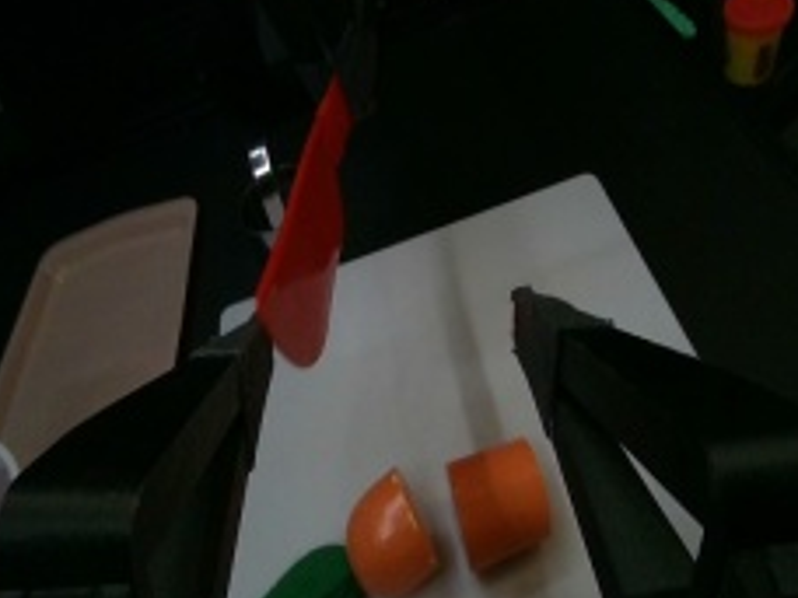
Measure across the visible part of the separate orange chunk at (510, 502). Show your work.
True size ≈ 4.4 cm
Opposite edges: (459, 520), (549, 490)
Size in pixels = √((549 − 459)² + (520 − 490)²) = 95 px
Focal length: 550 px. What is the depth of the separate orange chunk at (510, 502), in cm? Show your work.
Distance = focal length × true size / size in pixels = 550 × 4.4 / 95 = 25.5 cm
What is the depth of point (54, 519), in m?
0.07
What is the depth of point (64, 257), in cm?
49.1
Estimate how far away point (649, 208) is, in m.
0.38
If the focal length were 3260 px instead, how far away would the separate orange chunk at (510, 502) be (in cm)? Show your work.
Distance = focal length × true size / size in pixels = 3260 × 4.4 / 95 = 151.0 cm
